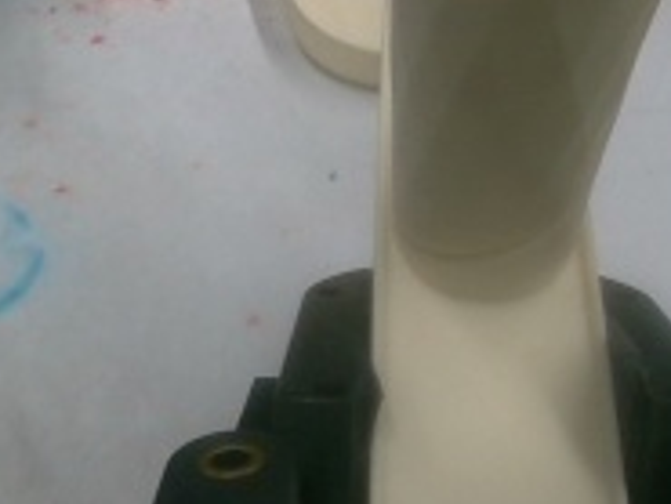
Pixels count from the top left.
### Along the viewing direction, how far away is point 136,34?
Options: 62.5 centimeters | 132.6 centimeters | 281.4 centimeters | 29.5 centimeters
29.5 centimeters

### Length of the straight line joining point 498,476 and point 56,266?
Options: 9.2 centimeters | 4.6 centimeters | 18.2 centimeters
18.2 centimeters

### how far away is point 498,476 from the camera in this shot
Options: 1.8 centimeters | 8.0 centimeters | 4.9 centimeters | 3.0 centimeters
8.0 centimeters

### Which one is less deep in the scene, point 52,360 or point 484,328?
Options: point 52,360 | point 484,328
point 484,328

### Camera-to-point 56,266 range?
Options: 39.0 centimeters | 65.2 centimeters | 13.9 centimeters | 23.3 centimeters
23.3 centimeters

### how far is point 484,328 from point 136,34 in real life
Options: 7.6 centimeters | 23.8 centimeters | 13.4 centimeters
23.8 centimeters

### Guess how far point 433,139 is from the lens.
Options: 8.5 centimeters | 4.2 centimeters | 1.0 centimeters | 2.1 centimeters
8.5 centimeters

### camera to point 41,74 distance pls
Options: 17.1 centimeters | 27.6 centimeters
27.6 centimeters

